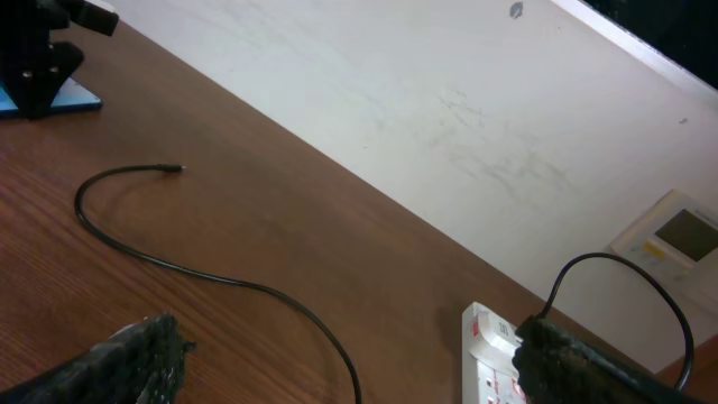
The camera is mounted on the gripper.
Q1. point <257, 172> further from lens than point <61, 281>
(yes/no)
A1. Yes

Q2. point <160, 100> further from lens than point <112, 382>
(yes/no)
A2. Yes

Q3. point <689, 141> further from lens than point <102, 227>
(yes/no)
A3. Yes

